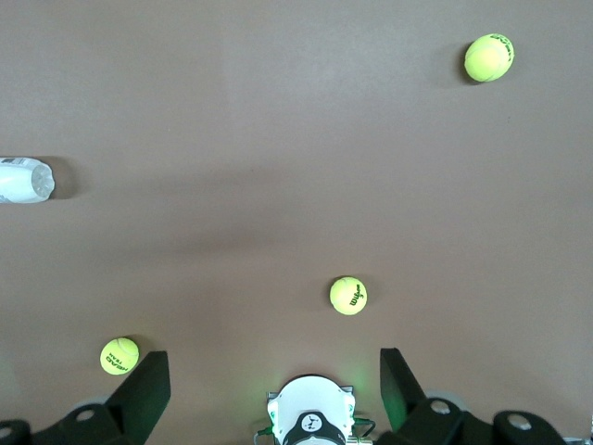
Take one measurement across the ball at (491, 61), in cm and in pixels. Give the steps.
Physical size ≈ 6.5 cm
Edges: (476, 40), (501, 74)
Apparent size = √((501 - 476)² + (74 - 40)²) = 42 px
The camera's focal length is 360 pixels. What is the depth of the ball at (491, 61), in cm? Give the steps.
Depth = focal length × physical size / apparent size = 360 × 6.5 / 42 = 55.7 cm
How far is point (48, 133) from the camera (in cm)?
60.9
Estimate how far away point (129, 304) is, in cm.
71.1
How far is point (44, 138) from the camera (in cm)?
61.2
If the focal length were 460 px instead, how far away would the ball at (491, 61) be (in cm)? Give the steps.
Depth = focal length × physical size / apparent size = 460 × 6.5 / 42 = 71.2 cm
